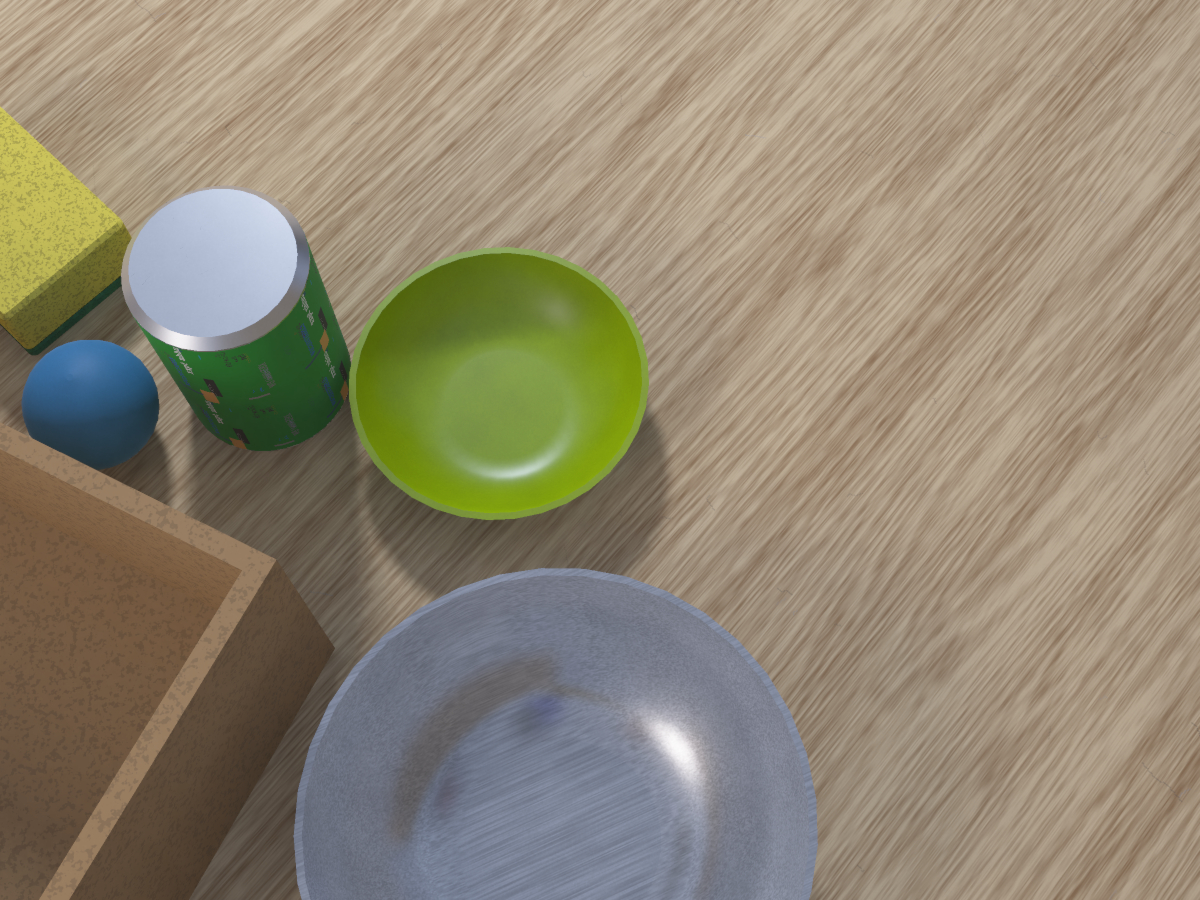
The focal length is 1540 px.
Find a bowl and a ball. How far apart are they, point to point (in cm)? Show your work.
Bowl: at (498, 383), depth ≈ 69.7 cm
Ball: at (91, 402), depth ≈ 64.2 cm
Difference across the image ≈ 16.6 cm
Depth difference = 69.7 - 64.2 = 5.5 cm
Distance = sqrt(difference across the image^2 + depth difference^2) = sqrt(16.6^2 + 5.5^2) = 17.5 cm
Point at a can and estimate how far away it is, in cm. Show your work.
Pixel: (239, 316)
Opposite edges: (161, 358), (321, 278)
Apparent size = sqrt((321 - 161)^2 + (358 - 278)^2) = 179 px
Real size ≈ 7.0 cm
Distance = focal length * real size / apparent size = 1540 * 7.0 / 179 = 60.2 cm
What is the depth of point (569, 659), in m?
0.63
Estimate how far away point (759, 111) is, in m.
0.76
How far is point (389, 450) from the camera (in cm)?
66.8
